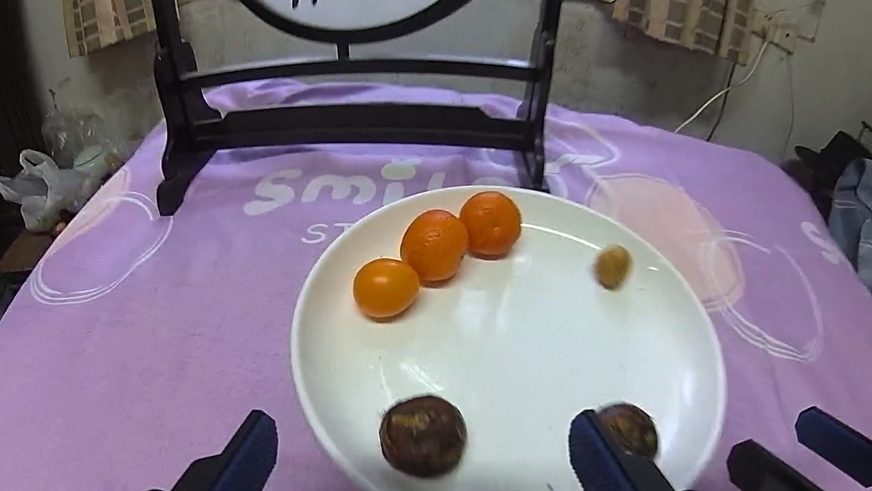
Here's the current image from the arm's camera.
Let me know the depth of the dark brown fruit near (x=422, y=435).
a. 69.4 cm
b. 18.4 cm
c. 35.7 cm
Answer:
b
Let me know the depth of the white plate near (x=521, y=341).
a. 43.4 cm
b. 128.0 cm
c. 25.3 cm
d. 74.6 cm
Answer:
c
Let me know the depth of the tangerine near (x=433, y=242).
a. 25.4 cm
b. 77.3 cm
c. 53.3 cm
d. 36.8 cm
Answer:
a
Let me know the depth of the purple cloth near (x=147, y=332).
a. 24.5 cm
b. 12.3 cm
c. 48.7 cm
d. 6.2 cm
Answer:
a
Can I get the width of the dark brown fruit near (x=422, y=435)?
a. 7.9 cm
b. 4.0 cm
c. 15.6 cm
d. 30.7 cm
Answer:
b
